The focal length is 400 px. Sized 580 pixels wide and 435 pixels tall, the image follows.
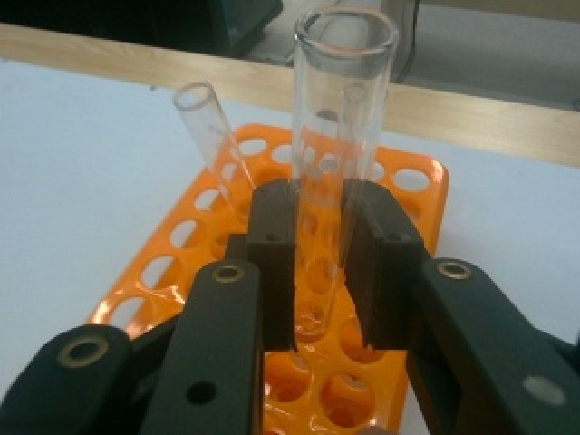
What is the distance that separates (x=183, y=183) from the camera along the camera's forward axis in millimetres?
279

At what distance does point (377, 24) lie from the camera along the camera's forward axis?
66mm

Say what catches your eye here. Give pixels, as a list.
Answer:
- clear glass tube (332, 136)

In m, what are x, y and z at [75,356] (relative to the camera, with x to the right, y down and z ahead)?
(-0.032, 0.020, 0.058)

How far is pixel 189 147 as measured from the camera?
0.30 metres

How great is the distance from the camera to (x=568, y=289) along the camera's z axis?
0.684 feet

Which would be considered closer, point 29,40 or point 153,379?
point 153,379

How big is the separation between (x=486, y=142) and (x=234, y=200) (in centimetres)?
22.9

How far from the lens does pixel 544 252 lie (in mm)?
224

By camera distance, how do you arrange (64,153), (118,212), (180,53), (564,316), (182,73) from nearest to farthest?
(564,316)
(118,212)
(64,153)
(182,73)
(180,53)

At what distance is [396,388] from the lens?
134mm

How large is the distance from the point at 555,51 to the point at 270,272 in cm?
201.5

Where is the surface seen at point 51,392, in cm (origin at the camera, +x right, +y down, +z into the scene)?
(-3.1, 2.3, 5.1)

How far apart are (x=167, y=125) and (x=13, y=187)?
122mm

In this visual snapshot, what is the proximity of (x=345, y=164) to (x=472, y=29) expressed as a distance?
207.3cm

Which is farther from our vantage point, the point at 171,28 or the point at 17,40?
the point at 171,28

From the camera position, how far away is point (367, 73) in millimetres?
63

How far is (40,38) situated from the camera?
19.76 inches
